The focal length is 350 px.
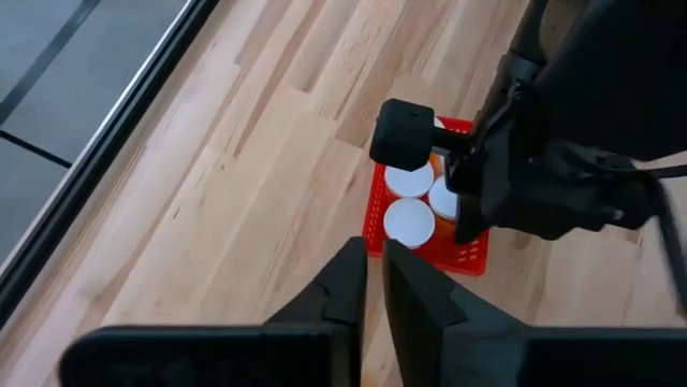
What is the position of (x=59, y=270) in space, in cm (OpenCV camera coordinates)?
(-31.7, 8.2, 38.1)

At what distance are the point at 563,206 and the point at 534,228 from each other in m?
0.022

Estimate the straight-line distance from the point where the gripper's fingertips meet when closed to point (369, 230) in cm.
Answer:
21.6

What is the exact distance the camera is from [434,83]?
43.4 cm

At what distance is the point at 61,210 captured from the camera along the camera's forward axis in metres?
0.391

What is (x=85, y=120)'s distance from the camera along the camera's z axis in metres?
1.466

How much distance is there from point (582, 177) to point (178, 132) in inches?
16.45

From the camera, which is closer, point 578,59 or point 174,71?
point 578,59

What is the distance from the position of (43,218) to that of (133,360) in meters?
0.473

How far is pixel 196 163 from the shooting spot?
414mm

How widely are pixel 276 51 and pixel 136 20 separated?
1.599 m

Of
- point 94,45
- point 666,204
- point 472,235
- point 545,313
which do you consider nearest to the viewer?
point 666,204

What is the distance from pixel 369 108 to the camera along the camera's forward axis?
1.401 ft

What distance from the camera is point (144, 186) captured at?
0.408m

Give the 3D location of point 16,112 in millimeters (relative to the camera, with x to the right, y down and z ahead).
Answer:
(-1429, -366, 1496)

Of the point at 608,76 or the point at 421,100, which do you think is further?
the point at 421,100

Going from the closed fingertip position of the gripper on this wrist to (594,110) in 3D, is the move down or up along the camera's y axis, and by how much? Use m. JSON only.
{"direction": "up", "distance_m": 0.051}

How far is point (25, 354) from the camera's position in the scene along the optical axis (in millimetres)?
356

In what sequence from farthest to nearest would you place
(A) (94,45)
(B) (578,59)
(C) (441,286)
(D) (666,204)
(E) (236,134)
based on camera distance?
(A) (94,45), (E) (236,134), (D) (666,204), (B) (578,59), (C) (441,286)

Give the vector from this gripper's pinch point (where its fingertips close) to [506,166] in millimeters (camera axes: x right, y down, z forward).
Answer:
(76, -35, 77)

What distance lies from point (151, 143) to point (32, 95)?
1629 mm

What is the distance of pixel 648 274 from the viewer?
35.5 centimetres

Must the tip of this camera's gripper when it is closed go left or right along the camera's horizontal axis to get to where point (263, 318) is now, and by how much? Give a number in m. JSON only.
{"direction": "left", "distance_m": 0.095}

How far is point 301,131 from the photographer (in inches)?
16.57

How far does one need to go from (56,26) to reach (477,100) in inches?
81.44

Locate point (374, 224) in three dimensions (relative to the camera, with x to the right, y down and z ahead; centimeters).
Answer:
(2.7, 2.6, 32.8)

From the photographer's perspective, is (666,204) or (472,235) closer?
(666,204)
